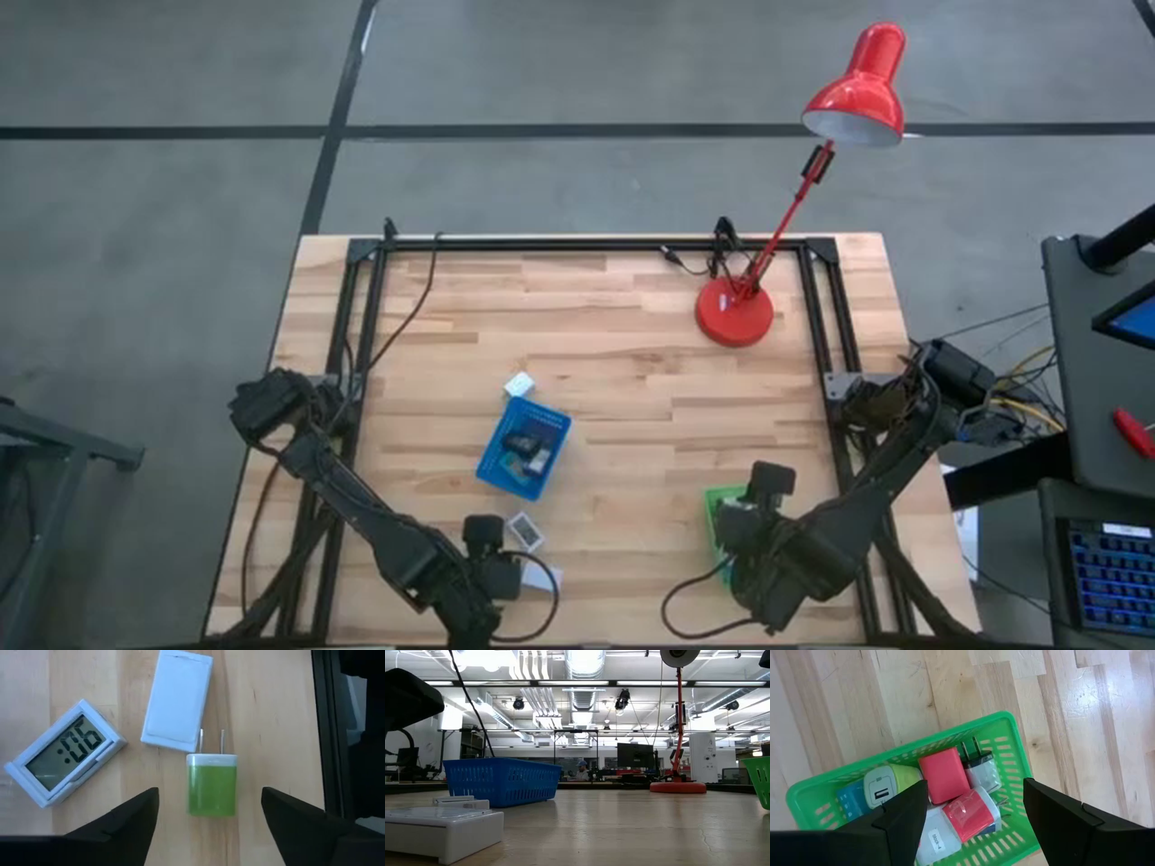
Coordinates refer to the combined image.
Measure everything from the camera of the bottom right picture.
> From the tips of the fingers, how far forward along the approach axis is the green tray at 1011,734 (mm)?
Roughly 53 mm.
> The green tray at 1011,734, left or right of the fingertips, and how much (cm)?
That's 2.8 cm to the right.
